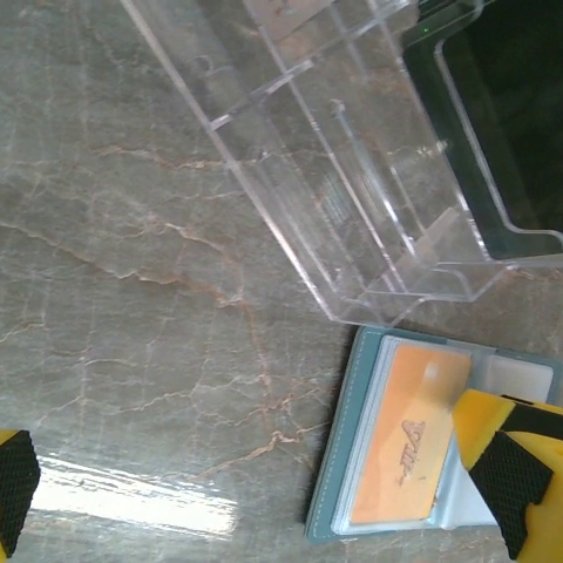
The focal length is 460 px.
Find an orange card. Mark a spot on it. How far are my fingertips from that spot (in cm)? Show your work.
Where the fingertips would meet: at (260, 453), depth ≈ 9.4 cm
Orange card: at (426, 384), depth ≈ 22.1 cm
Forward = object depth - fingertip depth = 22.1 - 9.4 = 12.7 cm
Right of the fingertips ≈ 8.1 cm
Down from the fingertips ≈ 1.4 cm
Total distance = sqrt(forward^2 + right^2 + down^2) = sqrt(12.7^2 + 8.1^2 + 1.4^2) = 15.1 cm
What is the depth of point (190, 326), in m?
0.179
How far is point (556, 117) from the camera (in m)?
0.132
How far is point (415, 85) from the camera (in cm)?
15.0
